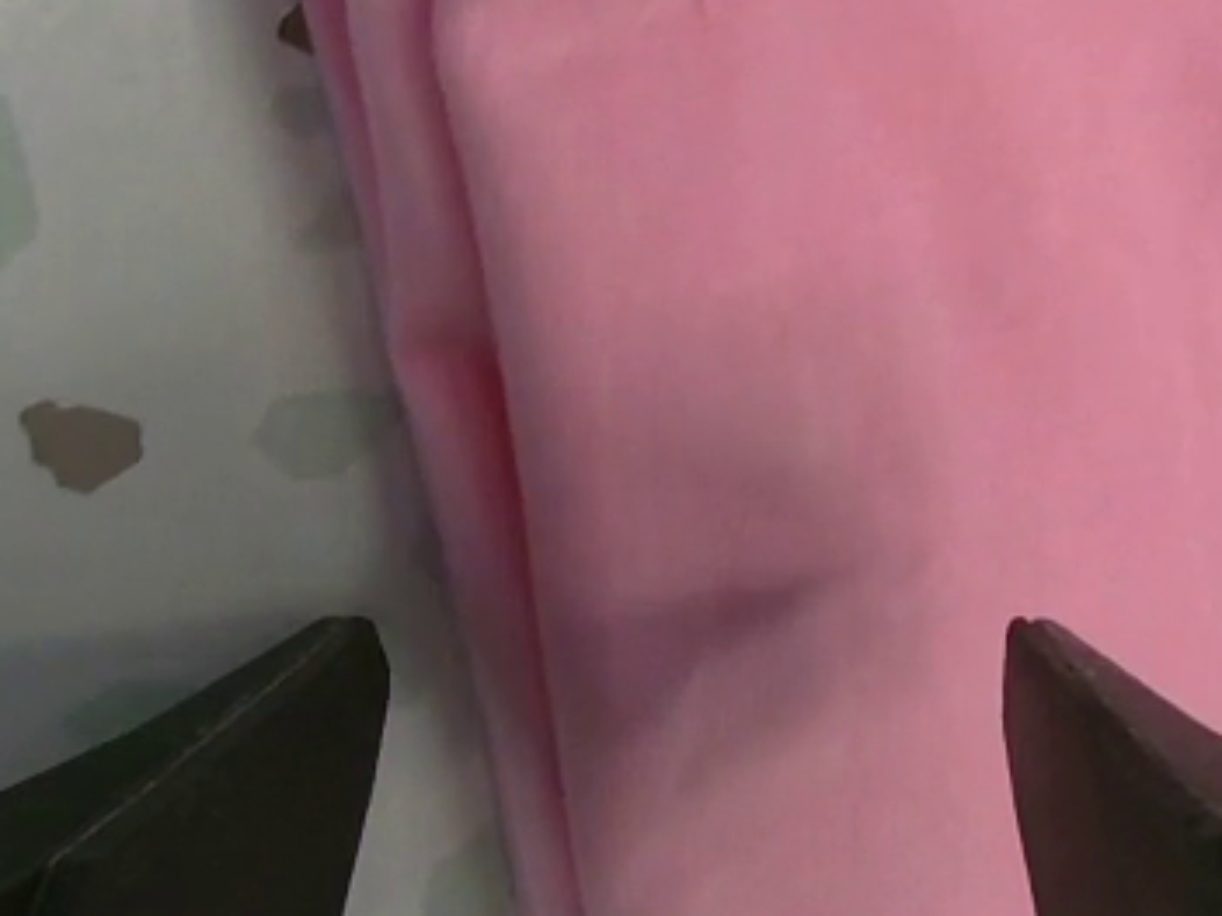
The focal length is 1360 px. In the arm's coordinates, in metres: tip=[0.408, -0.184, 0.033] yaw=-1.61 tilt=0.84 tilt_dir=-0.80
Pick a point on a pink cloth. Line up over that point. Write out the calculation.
Pink cloth: at (952, 40)
Going straight down, the gripper lands at: (678, 638)
Gap right in the image ≈ 0.040 m
Gap up in the image ≈ 0.064 m
Image right, in the arm's axes = (cos(yaw), sin(yaw)) = (cos(-1.61), sin(-1.61)) = (-0.039, -0.999)
Image up, in the arm's axes = (-sin(yaw), cos(yaw)) = (0.999, -0.039)
Move = gap right · image right + gap up · image up = 0.040 · (-0.039, -0.999) + 0.064 · (0.999, -0.039) = (0.062, -0.042) m
New position = tip + move = (0.408, -0.184) + (0.062, -0.042) = (0.470, -0.226) m
Distance to move = √(0.062² + (-0.042)²) = 0.075 m
Lined up before the move (within 0.02 m)? 0.075 ≥ 0.02, so no
